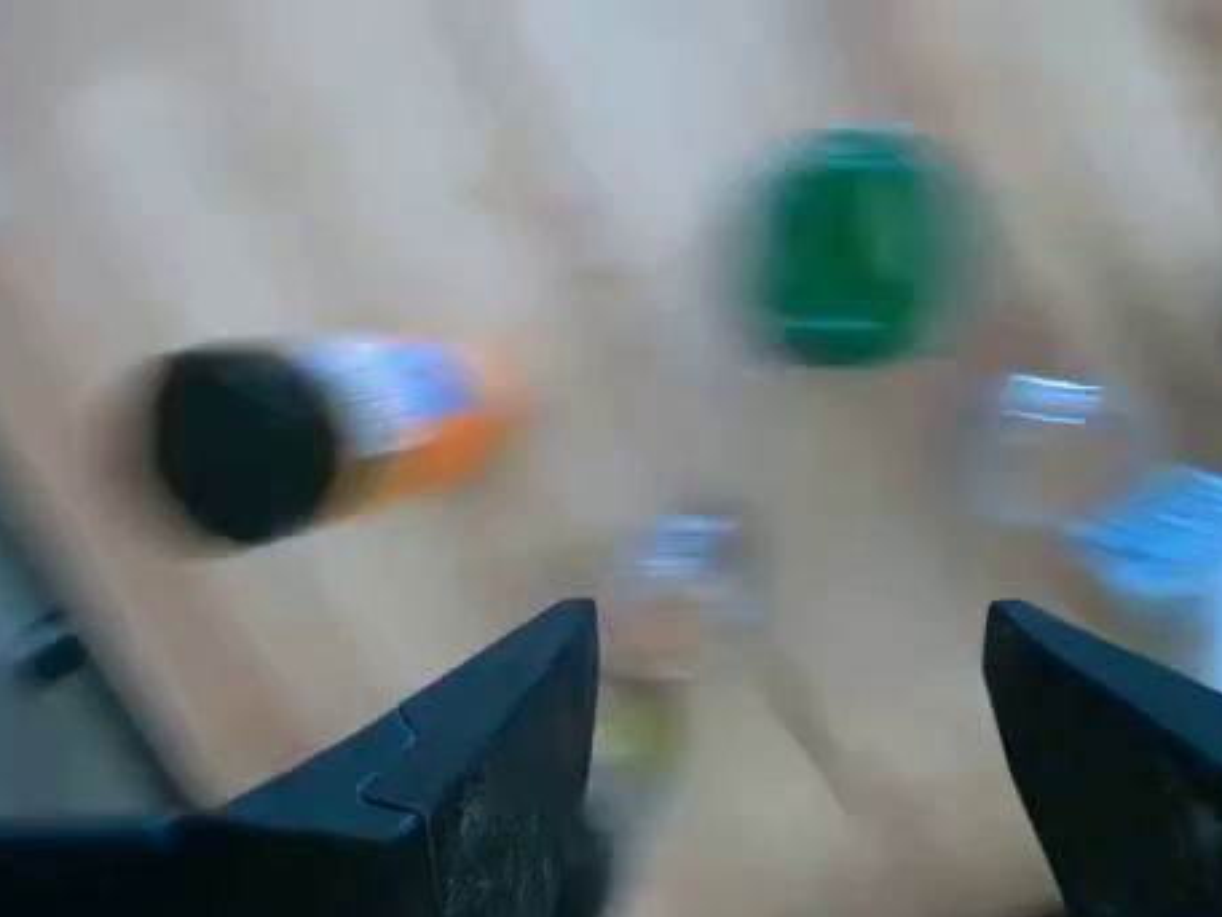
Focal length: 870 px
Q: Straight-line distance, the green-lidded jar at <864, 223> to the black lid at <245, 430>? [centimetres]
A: 13.5
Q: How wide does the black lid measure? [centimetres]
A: 4.1
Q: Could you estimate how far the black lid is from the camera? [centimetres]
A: 18.3
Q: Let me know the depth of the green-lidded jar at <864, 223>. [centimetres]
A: 15.9
